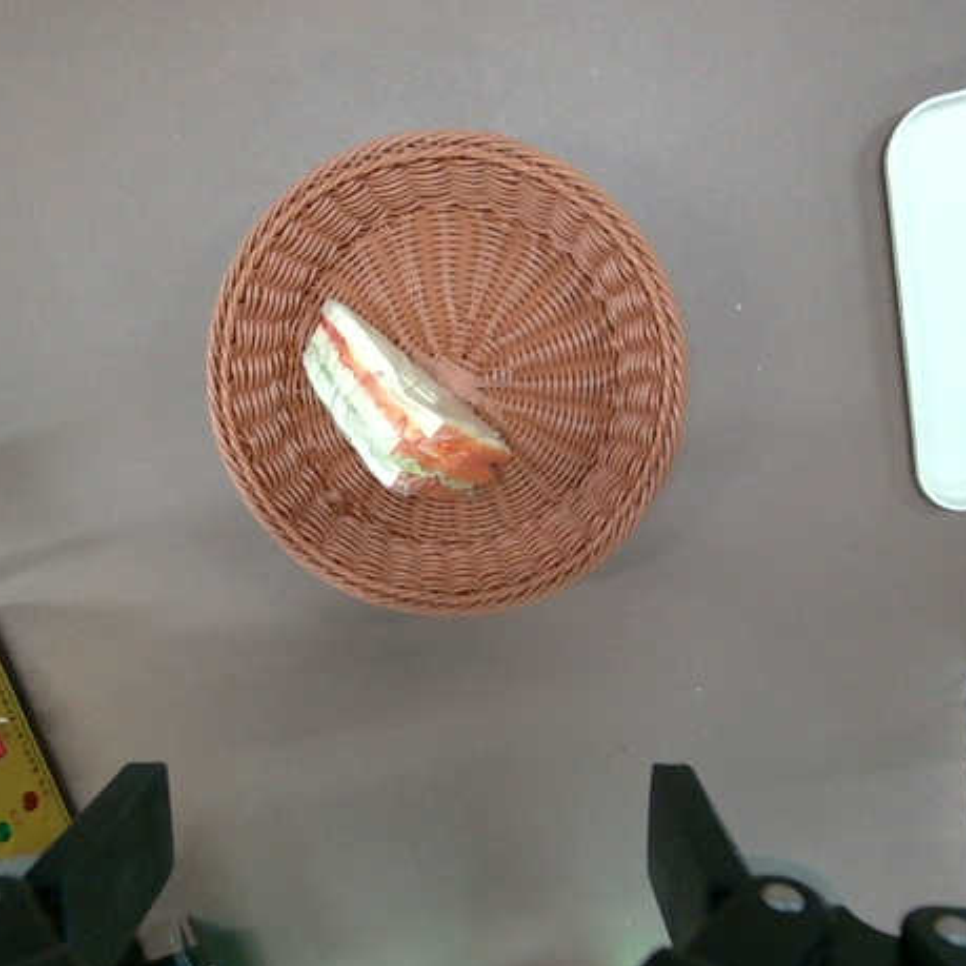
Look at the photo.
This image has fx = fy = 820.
Grasp planning: width of the round brown wicker basket, in inches? Return JSON.
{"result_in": 11.5}
Find the true width of the sandwich. (Unit: inches) Return JSON.
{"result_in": 2.4}
Which one is closer up, the sandwich or the round brown wicker basket? Return JSON.
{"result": "sandwich"}
